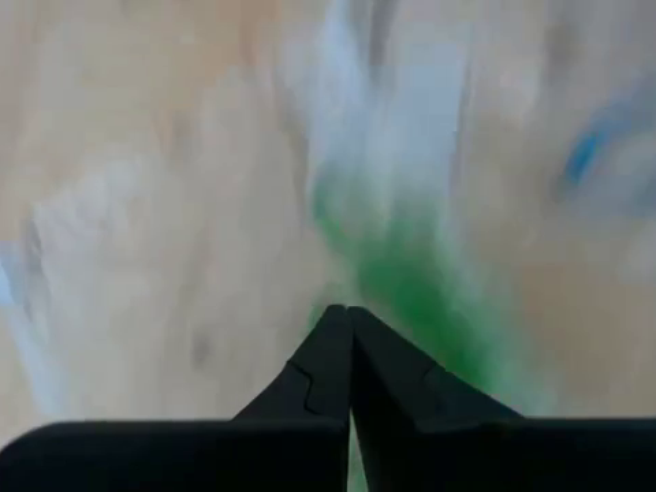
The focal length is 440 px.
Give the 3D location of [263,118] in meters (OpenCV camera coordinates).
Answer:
(-0.021, -0.041, 0.141)

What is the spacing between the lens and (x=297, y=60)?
141mm

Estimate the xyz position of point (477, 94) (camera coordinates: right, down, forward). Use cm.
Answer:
(4.3, -4.4, 13.1)

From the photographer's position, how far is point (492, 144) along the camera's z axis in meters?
0.130

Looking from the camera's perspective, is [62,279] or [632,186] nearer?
[632,186]

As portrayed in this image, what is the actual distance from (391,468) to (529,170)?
95 millimetres

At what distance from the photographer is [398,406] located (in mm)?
62

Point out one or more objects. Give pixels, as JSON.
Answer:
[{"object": "green-band bag", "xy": [413, 280]}]

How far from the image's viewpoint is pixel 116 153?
0.486 feet

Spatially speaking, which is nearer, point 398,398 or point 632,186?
point 398,398

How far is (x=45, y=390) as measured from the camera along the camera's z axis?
0.478 ft

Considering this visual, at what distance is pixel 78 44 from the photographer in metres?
0.154

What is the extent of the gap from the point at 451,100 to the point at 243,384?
0.106m

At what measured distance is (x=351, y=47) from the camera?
13.8 centimetres

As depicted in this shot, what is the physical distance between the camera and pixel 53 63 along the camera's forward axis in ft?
0.509

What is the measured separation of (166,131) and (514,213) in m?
0.112
